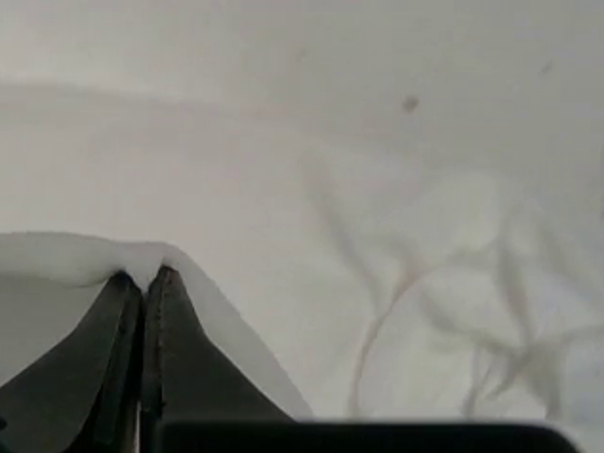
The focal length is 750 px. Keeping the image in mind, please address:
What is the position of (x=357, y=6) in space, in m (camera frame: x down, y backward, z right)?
(-0.099, -0.340, 0.024)

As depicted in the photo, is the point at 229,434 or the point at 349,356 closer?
the point at 229,434

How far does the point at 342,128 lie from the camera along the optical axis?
0.336 m

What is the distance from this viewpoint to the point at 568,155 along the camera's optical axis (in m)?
0.379

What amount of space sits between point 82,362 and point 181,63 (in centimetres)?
23.6

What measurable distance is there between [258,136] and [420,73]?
8.4cm

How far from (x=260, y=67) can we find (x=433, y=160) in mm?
91

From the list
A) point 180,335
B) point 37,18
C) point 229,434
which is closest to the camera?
point 229,434

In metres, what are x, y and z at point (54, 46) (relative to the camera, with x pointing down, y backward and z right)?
(-0.073, -0.290, -0.100)

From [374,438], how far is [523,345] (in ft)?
1.146

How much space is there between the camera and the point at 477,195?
1.182 feet

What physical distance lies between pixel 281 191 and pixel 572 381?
0.555 ft

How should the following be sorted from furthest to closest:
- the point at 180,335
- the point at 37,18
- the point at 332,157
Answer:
the point at 332,157 → the point at 37,18 → the point at 180,335

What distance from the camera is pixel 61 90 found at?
29.1 centimetres

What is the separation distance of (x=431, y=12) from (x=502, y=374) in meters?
0.170

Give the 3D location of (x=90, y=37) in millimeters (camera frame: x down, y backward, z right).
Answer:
(-78, -296, -86)

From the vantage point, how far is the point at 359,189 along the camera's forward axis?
13.32 inches

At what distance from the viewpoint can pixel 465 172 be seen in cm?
35.8

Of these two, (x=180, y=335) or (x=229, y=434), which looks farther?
(x=180, y=335)

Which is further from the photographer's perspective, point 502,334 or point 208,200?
point 502,334

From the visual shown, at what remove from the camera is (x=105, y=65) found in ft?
0.977

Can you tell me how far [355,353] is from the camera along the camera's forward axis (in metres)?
0.336

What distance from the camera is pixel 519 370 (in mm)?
366
